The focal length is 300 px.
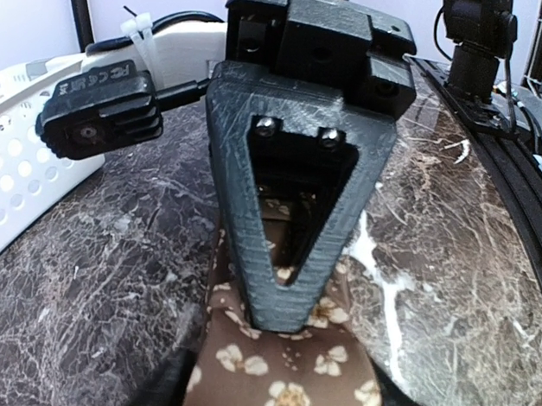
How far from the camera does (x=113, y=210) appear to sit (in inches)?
6.48

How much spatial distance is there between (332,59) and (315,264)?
65 mm

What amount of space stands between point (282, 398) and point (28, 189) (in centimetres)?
17.9

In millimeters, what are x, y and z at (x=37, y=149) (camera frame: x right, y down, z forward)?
(-140, -33, 138)

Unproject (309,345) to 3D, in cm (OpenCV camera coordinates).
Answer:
(1.1, 3.9, 7.5)

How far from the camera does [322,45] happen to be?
8.0cm

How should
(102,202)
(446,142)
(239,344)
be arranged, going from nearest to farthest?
1. (239,344)
2. (102,202)
3. (446,142)

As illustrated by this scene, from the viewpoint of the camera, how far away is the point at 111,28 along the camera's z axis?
21.90 inches

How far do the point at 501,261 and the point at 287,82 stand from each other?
15.2 centimetres

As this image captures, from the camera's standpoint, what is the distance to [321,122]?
9.3cm

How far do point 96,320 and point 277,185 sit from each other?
10.1 cm

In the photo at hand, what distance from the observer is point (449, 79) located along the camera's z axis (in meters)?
0.31

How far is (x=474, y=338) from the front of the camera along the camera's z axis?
102 mm

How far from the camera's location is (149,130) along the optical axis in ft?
0.37

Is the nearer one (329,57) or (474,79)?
(329,57)

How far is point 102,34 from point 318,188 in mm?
750

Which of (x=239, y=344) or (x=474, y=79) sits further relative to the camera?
(x=474, y=79)

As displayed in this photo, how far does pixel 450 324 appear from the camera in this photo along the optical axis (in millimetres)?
109

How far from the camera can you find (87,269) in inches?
5.14

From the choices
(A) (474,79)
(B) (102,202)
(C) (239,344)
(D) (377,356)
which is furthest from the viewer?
(A) (474,79)

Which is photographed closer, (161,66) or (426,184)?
(161,66)

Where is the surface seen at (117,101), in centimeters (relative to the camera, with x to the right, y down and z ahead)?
(-5.7, -3.8, 9.6)

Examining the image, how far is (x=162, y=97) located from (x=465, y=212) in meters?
0.18
